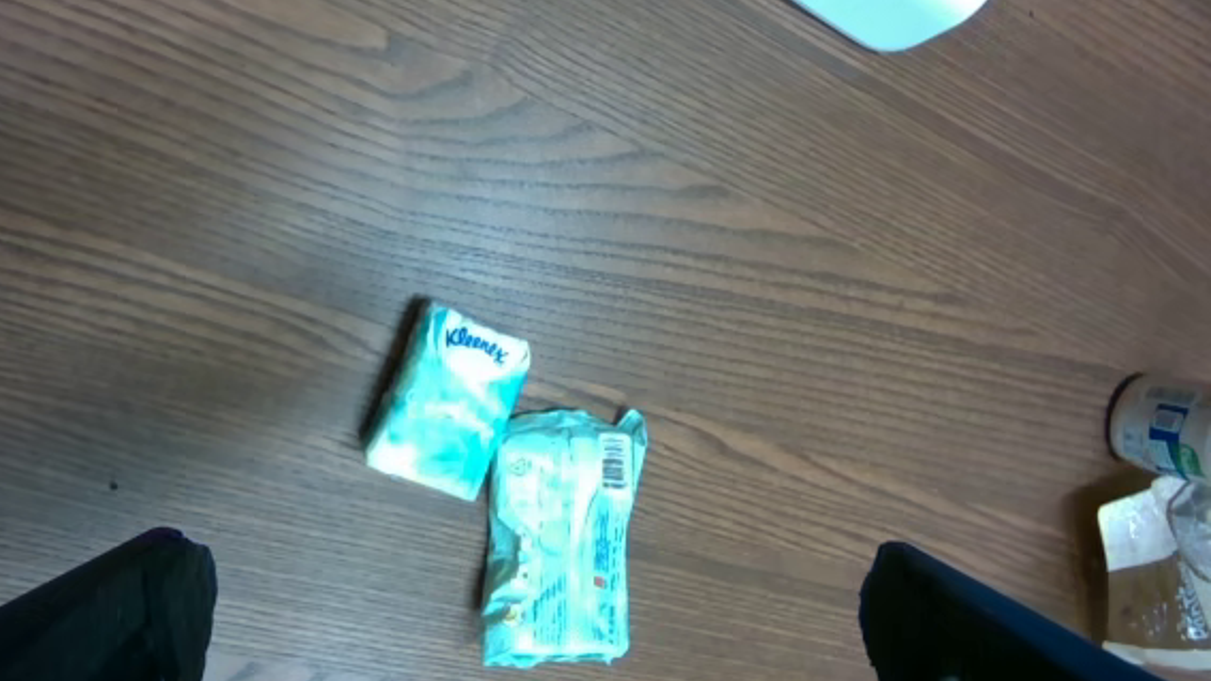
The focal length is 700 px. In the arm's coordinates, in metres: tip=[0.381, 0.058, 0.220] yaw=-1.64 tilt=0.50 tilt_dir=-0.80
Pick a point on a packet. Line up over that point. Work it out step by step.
Packet: pixel (567, 462)
Going straight down, the gripper lands at: (352, 353)
Gap right in the picture ≈ 0.093 m
Gap up in the picture ≈ -0.051 m
Picture right, in the arm's axes = (cos(yaw), sin(yaw)) = (cos(-1.64), sin(-1.64)) = (-0.069, -0.998)
Picture up, in the arm's axes = (-sin(yaw), cos(yaw)) = (0.998, -0.069)
Move = gap right × picture right + gap up × picture up = 0.093 × (-0.069, -0.998) + (-0.051) × (0.998, -0.069) = (-0.057, -0.089) m
Target = tip + move = (0.381, 0.058) + (-0.057, -0.089) = (0.324, -0.031) m
Distance to move = √((-0.057)² + (-0.089)²) = 0.106 m
Lined up already (within 0.02 m)? 0.106 ≥ 0.02, so no
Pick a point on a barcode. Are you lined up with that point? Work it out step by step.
Barcode: pixel (616, 442)
Going straight down, the gripper lands at: (352, 353)
Gap right in the picture ≈ 0.119 m
Gap up in the picture ≈ -0.044 m
Picture right, in the arm's axes = (cos(yaw), sin(yaw)) = (cos(-1.64), sin(-1.64)) = (-0.069, -0.998)
Picture up, in the arm's axes = (-sin(yaw), cos(yaw)) = (0.998, -0.069)
Move = gap right × picture right + gap up × picture up = 0.119 × (-0.069, -0.998) + (-0.044) × (0.998, -0.069) = (-0.052, -0.116) m
Target = tip + move = (0.381, 0.058) + (-0.052, -0.116) = (0.329, -0.058) m
Distance to move = √((-0.052)² + (-0.116)²) = 0.127 m
Lined up (within 0.02 m)? 0.127 ≥ 0.02, so no
